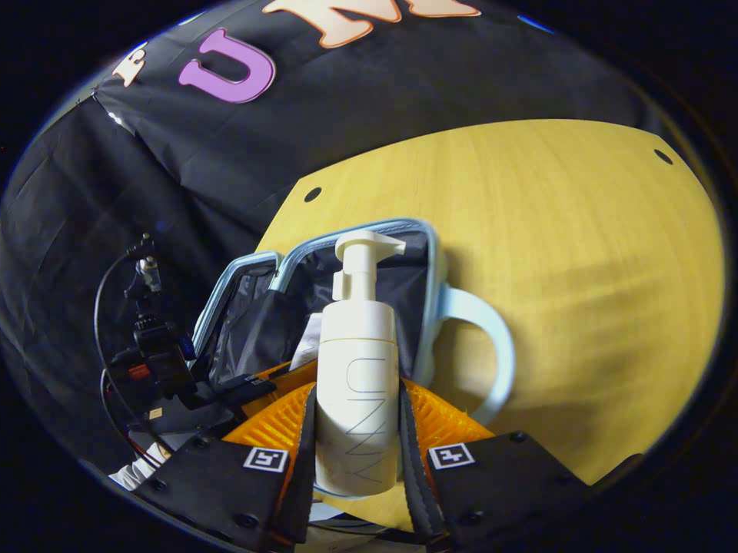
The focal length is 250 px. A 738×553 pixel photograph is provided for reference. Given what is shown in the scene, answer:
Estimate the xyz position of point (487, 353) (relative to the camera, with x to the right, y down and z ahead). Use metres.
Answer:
(0.117, 0.085, 0.210)

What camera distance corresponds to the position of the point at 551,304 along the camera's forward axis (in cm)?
20.1

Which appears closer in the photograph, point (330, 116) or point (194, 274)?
point (330, 116)

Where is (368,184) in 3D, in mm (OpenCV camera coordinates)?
(1, -231, 509)

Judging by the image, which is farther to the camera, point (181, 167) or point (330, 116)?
point (181, 167)

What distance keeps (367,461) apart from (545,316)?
8.63 inches

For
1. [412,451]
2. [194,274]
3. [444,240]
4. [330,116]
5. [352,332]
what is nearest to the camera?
[412,451]

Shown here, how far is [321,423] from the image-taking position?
102 mm

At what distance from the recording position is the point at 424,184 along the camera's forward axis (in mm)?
413

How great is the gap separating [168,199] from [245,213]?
0.35 m

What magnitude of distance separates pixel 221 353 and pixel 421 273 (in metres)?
0.41

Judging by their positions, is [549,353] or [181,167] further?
[181,167]

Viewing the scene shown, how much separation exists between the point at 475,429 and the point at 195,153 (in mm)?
1063

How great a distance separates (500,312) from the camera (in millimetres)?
228

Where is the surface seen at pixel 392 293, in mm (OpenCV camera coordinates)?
(29, 23, 297)

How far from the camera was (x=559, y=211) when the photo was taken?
247mm

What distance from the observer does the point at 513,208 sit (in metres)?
0.29

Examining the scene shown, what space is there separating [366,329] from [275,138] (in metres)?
0.74

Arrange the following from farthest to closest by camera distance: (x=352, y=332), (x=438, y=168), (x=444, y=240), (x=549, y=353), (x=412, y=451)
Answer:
(x=438, y=168), (x=444, y=240), (x=549, y=353), (x=352, y=332), (x=412, y=451)

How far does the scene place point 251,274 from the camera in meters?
0.47

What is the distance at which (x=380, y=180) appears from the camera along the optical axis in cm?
49.6

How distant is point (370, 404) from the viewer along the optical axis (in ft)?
0.34

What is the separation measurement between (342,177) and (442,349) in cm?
55.3
